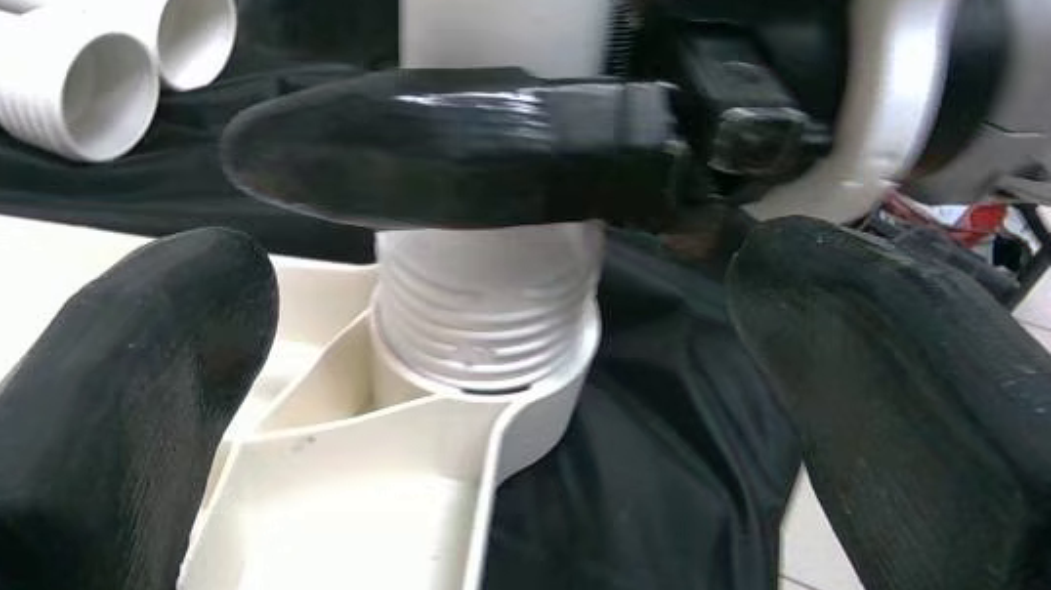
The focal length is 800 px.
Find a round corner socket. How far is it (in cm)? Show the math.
Location: (71, 88)
Opposite edges: (46, 150), (95, 20)
Span in the image = √((95 − 46)² + (150 − 20)²) = 139 px
Physical span ≈ 4.3 cm
Distance from the camera = focal length × physical span / span in the image = 800 × 4.3 / 139 = 24.7 cm
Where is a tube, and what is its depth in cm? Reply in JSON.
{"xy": [172, 2], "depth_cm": 27.6}
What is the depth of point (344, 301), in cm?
18.4
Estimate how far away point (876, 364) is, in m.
0.07
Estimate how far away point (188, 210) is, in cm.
24.0
